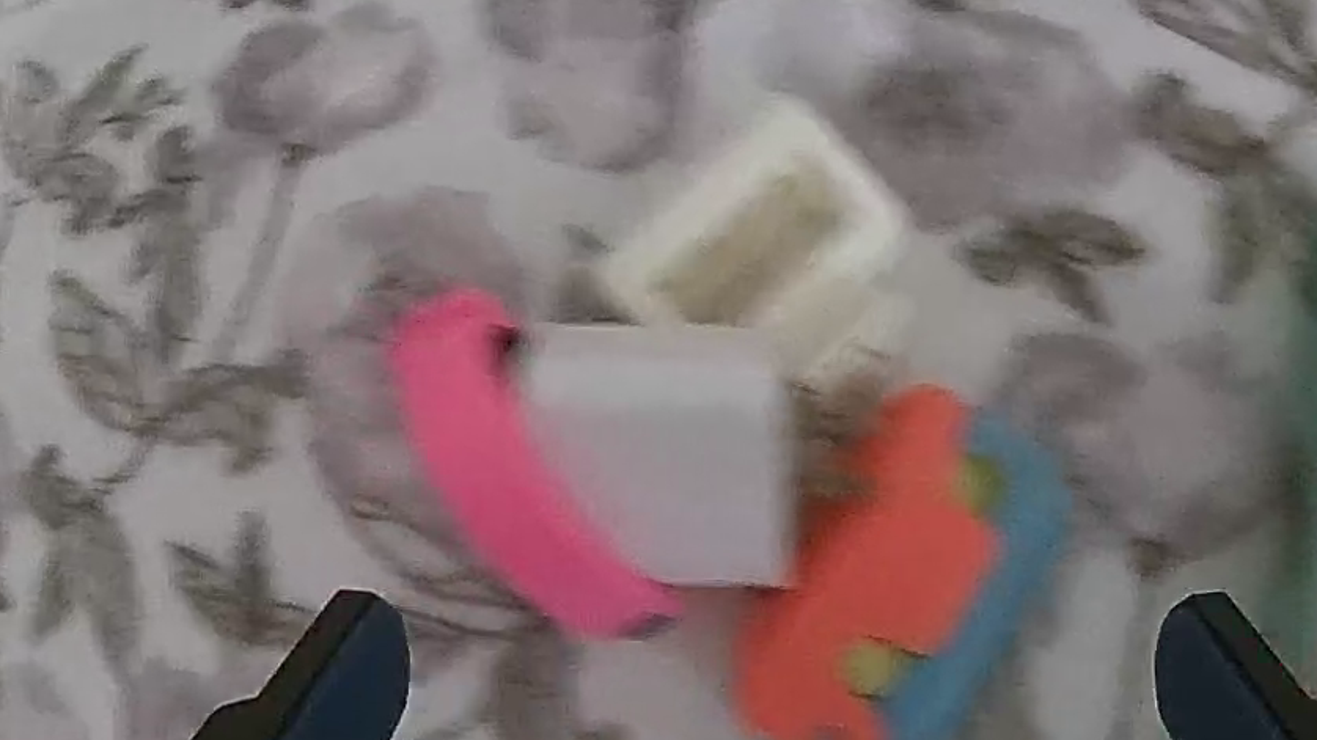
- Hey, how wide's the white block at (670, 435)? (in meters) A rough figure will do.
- 0.04 meters
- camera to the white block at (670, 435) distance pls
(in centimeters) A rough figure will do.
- 14 centimeters
